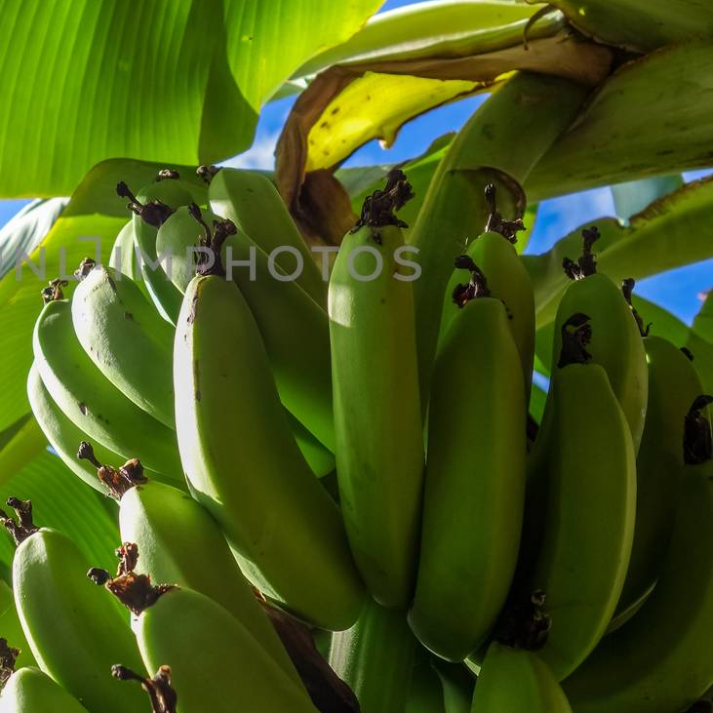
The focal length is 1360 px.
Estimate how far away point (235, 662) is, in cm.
42.6
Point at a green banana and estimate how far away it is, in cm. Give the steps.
Pixel: (376, 399)
Edge pixels: (370, 196), (389, 606)
Apparent span = sqrt((389 - 370)**2 + (606 - 196)**2) = 410 px
Physical span ~ 14.6 cm
Distance = focal length * physical span / apparent span = 1360 * 14.6 / 410 = 48.4 cm
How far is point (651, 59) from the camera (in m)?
0.708
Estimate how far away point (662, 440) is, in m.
0.552
